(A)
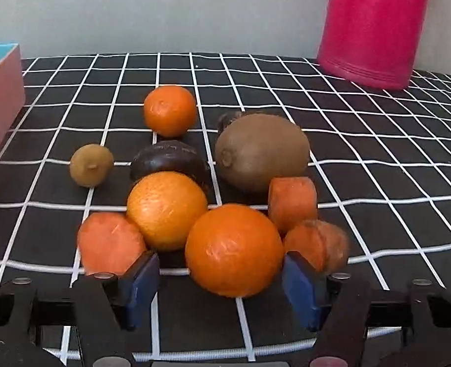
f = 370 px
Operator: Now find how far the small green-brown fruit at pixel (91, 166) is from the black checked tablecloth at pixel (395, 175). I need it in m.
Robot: 0.220 m
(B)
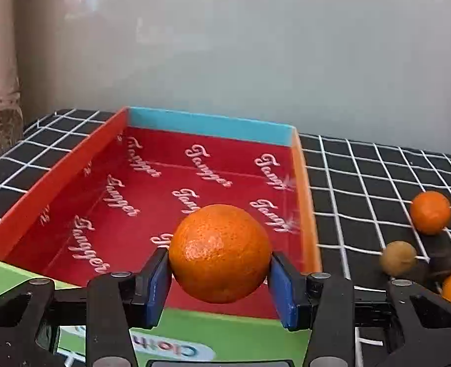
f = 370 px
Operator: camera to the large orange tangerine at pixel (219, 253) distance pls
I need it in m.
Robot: Roughly 0.121 m.
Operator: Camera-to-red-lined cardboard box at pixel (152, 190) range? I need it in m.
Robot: Approximately 0.330 m.
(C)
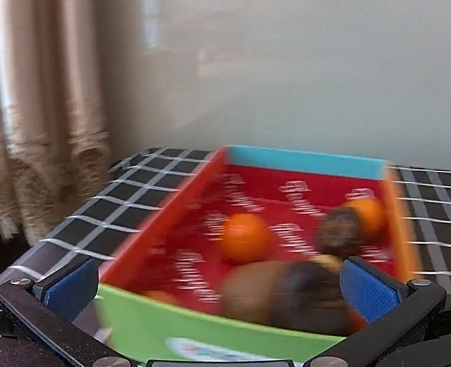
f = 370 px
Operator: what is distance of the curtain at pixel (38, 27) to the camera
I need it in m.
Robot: I'd say 0.468 m.
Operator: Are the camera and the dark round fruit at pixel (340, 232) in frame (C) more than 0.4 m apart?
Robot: no
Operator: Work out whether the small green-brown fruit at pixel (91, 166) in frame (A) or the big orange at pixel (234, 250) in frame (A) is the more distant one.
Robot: My answer is the small green-brown fruit.
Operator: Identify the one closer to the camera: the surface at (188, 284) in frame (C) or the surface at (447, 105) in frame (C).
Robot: Looks like the surface at (188, 284) in frame (C).
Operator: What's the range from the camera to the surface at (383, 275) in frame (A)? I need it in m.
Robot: It's about 0.185 m away.
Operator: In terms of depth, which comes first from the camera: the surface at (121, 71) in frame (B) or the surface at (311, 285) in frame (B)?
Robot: The surface at (311, 285) in frame (B) is in front.
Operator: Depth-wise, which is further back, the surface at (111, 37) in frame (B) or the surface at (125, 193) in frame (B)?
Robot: The more distant is the surface at (111, 37) in frame (B).
